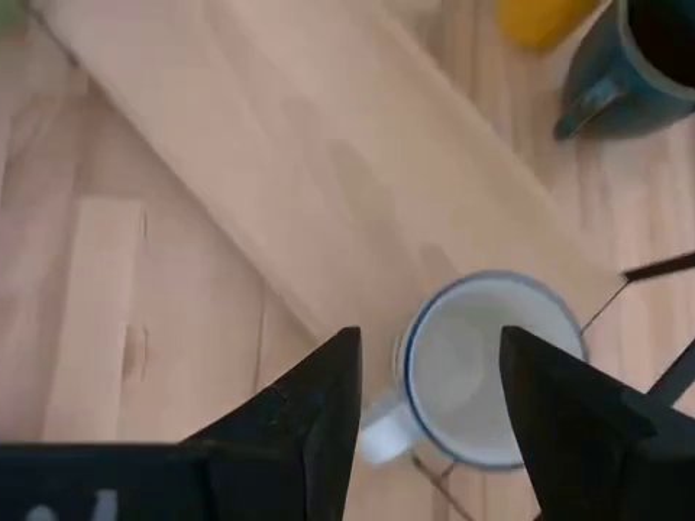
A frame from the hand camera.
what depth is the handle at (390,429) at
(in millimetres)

Roughly 209 mm.

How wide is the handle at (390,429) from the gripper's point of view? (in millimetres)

29 mm, roughly.

